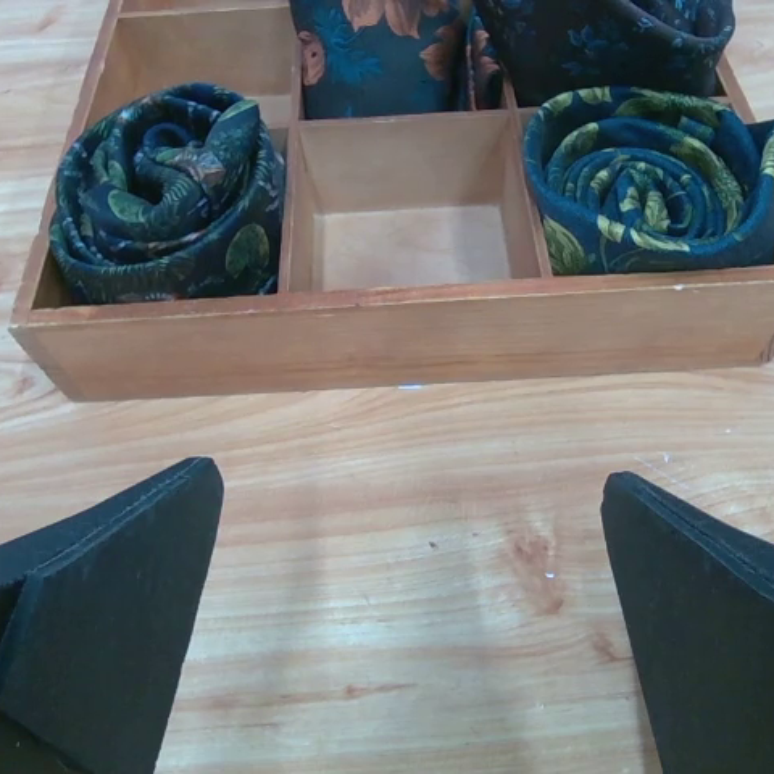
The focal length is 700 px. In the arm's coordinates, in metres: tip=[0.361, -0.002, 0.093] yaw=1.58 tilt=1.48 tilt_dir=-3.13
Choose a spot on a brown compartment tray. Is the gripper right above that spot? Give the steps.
Brown compartment tray: at (423, 299)
Where the gripper would land: (419, 601)
Offset right in the picture ≈ 0.003 m
Offset up in the picture ≈ 0.078 m
Picture right, in the arm's axes = (cos(yaw), sin(yaw)) = (cos(1.58), sin(1.58)) = (-0.009, 1.000)
Picture up, in the arm's axes = (-sin(yaw), cos(yaw)) = (-1.000, -0.009)
Move = offset right * picture right + offset up * picture up = 0.003 * (-0.009, 1.000) + 0.078 * (-1.000, -0.009) = (-0.078, 0.002) m
New position = tip + move = (0.361, -0.002) + (-0.078, 0.002) = (0.283, 0.000) m
Distance to move = sqrt((-0.078)^2 + 0.002^2) = 0.078 m
Lined up (within 0.02 m)? 0.078 >= 0.02, so no
